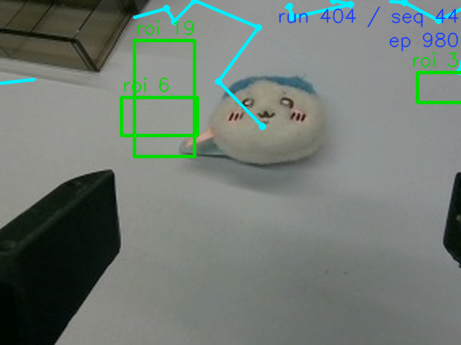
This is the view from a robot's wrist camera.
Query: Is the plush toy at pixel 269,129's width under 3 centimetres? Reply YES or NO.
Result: NO
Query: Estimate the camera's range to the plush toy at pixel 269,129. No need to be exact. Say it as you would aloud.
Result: Eighteen centimetres
